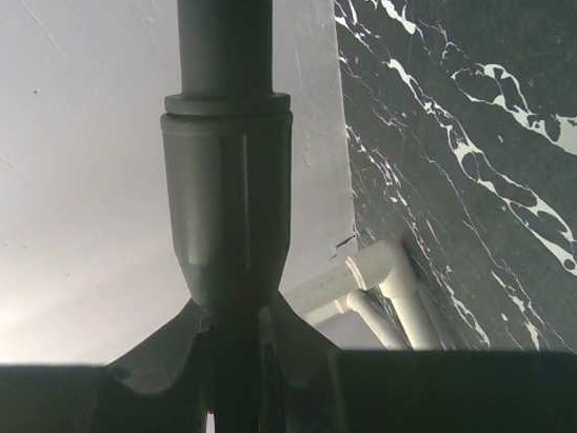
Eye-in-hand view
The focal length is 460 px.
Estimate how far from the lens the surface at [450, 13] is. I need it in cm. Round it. 18 centimetres or so.
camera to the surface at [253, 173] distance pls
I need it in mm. About 105 millimetres.
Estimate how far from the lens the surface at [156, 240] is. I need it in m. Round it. 0.42 metres from the camera.
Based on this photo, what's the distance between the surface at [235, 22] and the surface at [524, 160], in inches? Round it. It comes to 5 inches.
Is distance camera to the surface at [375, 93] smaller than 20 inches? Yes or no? Yes
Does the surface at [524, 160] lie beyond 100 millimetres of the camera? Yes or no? Yes
